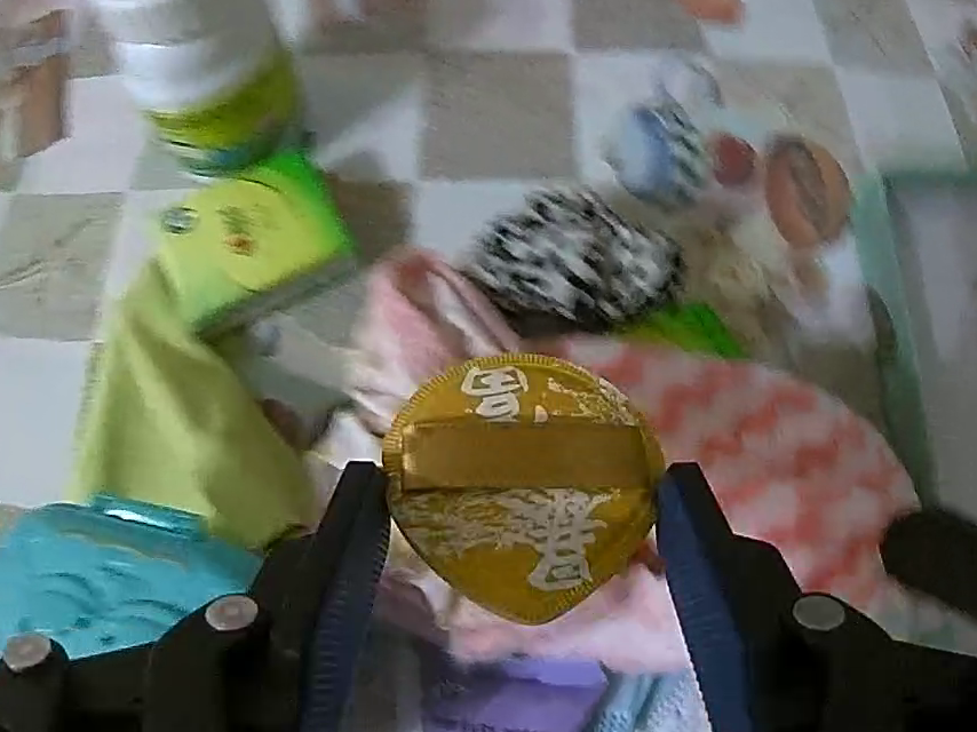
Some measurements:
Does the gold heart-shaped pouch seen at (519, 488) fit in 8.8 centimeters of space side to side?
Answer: Yes
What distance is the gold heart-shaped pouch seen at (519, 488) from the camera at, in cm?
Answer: It's about 11.9 centimeters away.
